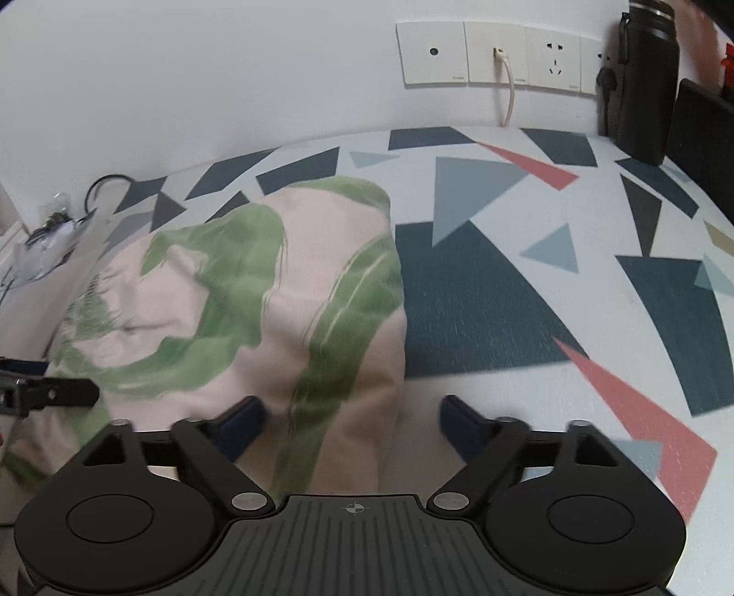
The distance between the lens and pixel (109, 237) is thirty-nine centimetres.
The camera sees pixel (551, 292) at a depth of twenty centimetres.
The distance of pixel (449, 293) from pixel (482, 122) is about thirty-four centimetres.
